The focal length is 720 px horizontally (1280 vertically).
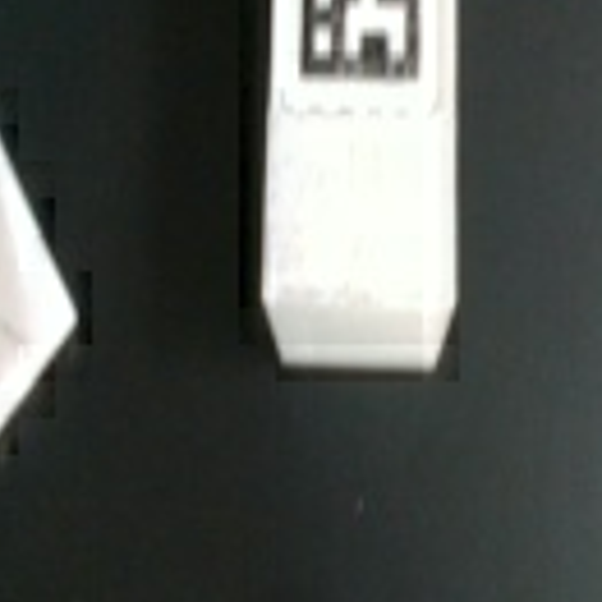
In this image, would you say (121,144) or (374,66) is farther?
(121,144)

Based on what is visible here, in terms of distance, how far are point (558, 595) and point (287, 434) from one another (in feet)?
0.178

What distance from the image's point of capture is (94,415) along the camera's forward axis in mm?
145

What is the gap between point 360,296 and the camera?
0.368ft

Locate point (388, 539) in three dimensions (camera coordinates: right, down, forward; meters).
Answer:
(0.017, 0.026, 0.137)

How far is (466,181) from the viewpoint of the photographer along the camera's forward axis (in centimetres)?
14.4

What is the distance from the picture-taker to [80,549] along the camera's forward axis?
142mm

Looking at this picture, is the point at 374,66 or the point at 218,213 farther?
the point at 218,213

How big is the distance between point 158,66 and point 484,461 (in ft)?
0.261

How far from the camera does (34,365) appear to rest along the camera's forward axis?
0.146 m

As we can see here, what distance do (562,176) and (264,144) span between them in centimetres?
6.0

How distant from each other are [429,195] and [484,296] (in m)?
0.034

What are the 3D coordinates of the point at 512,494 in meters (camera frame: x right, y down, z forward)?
(0.041, 0.021, 0.137)

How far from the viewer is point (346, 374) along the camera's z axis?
0.465 feet

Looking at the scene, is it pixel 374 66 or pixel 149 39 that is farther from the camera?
pixel 149 39

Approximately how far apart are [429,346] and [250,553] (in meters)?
0.041

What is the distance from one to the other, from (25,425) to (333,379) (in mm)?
60

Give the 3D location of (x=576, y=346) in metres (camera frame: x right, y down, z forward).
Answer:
(0.054, 0.005, 0.139)

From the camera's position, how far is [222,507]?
5.54 inches

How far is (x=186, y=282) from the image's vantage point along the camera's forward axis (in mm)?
146

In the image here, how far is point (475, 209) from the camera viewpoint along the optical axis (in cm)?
14.3
